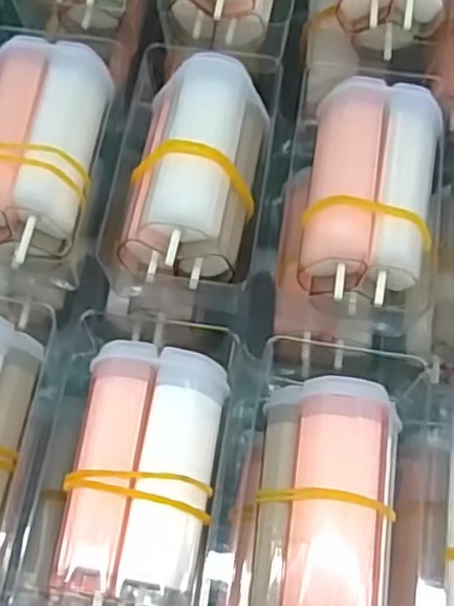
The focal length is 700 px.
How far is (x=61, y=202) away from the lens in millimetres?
212

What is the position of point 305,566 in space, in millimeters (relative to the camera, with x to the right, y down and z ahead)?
(19, 63, 162)

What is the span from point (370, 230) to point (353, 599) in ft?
0.327

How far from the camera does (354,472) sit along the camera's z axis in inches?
6.69

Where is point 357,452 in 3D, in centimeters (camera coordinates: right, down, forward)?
(3.2, 3.7, 17.2)

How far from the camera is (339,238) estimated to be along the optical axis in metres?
0.203

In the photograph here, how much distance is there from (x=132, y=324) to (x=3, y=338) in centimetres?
5.9

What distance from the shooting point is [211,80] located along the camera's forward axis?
0.225 metres

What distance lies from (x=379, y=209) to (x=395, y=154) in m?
0.020

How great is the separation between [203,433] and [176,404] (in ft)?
0.035

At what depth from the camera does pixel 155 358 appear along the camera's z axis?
0.186 metres

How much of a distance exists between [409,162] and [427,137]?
0.042 ft

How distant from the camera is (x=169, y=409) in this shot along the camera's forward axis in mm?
178

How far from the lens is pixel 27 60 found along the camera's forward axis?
22.9cm

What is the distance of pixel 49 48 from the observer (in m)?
0.231

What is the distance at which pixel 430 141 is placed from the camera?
0.728 feet

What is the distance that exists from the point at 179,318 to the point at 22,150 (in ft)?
0.238

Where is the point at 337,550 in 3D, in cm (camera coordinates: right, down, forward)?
(2.6, 5.9, 16.2)
